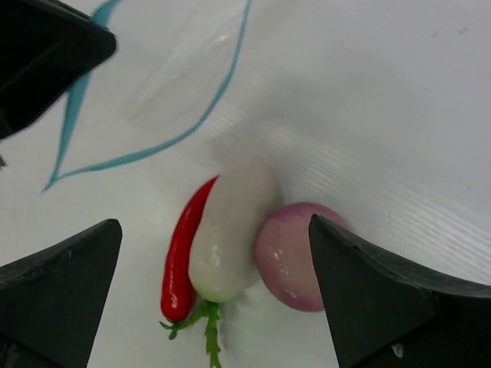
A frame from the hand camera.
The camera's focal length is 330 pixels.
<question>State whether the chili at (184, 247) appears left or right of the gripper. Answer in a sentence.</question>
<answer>To bring the tool in line with the chili at (184, 247), nudge it left.</answer>
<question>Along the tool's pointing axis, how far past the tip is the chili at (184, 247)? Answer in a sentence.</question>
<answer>For the fingertips to be even with the chili at (184, 247), the arm must advance 7.0 centimeters.</answer>
